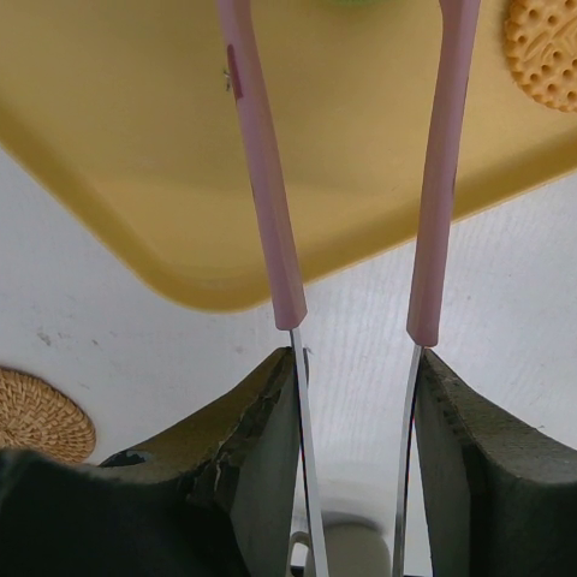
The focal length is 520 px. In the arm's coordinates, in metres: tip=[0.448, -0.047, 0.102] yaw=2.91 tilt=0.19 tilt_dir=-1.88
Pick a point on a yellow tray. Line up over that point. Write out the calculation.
Yellow tray: pixel (85, 78)
Where the gripper would land: (359, 221)
Offset right in the image ~ -0.091 m
Offset up in the image ~ 0.056 m
Image right, in the arm's axes = (cos(yaw), sin(yaw)) = (cos(2.91), sin(2.91)) = (-0.973, 0.230)
Image up, in the arm's axes = (-sin(yaw), cos(yaw)) = (-0.230, -0.973)
Move = offset right * image right + offset up * image up = -0.091 * (-0.973, 0.230) + 0.056 * (-0.230, -0.973) = (0.076, -0.075) m
Target = tip + move = (0.448, -0.047) + (0.076, -0.075) = (0.524, -0.122) m
Distance to move = sqrt(0.076**2 + (-0.075)**2) = 0.107 m
Lined up before moving (within 0.02 m)? 0.107 >= 0.02, so no
